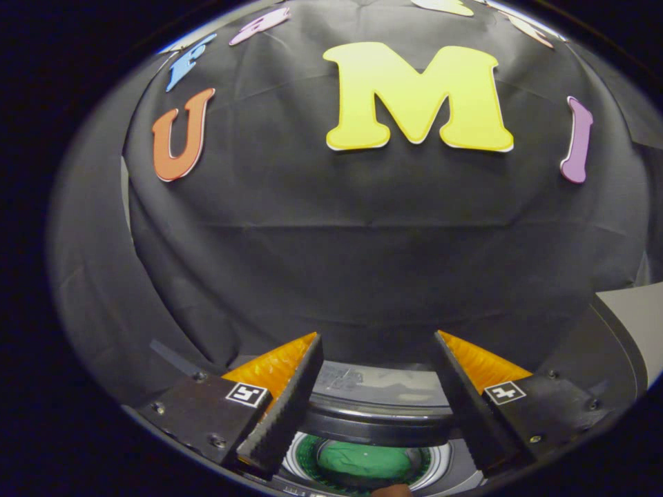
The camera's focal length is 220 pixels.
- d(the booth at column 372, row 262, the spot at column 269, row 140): 39.2 centimetres
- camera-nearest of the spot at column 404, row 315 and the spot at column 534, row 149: the spot at column 534, row 149
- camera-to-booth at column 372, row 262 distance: 48.4 centimetres
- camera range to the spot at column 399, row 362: 61.3 centimetres
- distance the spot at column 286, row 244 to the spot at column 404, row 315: 35.9 centimetres
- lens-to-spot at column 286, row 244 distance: 52.5 centimetres
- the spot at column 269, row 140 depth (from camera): 42.4 centimetres
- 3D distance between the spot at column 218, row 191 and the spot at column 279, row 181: 19.6 centimetres
